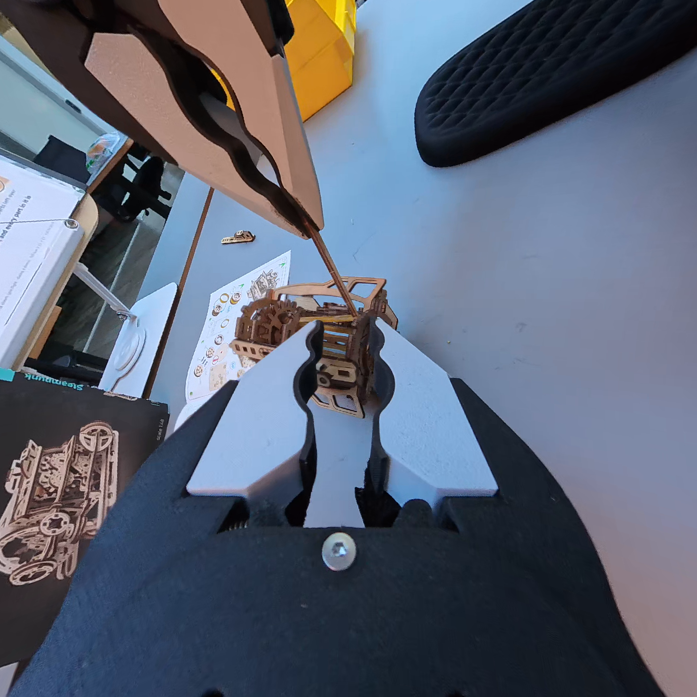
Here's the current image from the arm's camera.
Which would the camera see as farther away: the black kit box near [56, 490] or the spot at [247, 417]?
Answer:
The black kit box near [56, 490]
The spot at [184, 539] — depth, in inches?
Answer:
2.2 in
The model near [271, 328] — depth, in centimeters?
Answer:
17.3 cm
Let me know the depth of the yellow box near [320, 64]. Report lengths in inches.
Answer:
14.5 in
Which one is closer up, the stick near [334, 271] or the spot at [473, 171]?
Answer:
The stick near [334, 271]
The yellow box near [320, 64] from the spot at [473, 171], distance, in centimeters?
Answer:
29.2 cm
